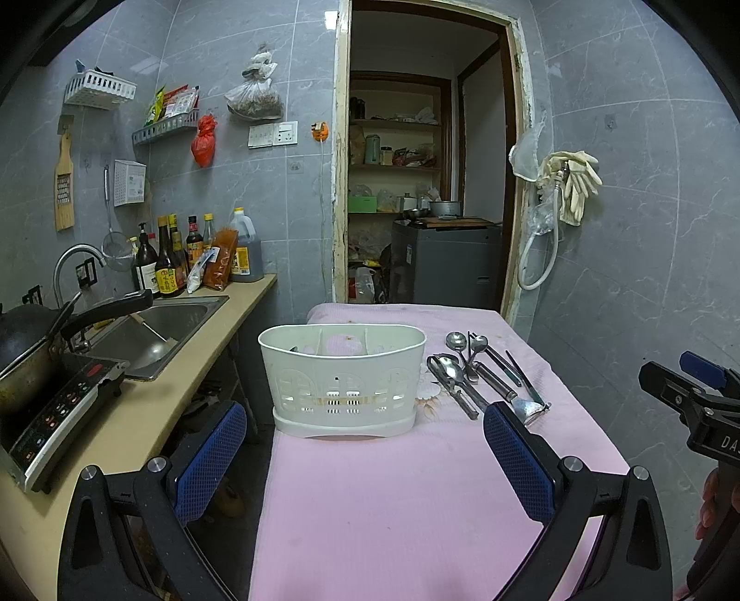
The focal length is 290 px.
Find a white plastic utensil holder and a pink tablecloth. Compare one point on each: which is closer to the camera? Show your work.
White plastic utensil holder: at (342, 379), depth ≈ 29.3 cm
Pink tablecloth: at (370, 499), depth ≈ 25.6 cm
Compare the depths: 25.6 < 29.3
Answer: pink tablecloth
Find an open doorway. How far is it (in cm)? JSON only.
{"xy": [426, 185], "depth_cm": 206.6}
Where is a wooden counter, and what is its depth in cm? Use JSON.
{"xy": [153, 402], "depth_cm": 34.3}
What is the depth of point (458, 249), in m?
1.339
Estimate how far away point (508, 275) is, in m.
1.070
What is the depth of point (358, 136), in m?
1.837
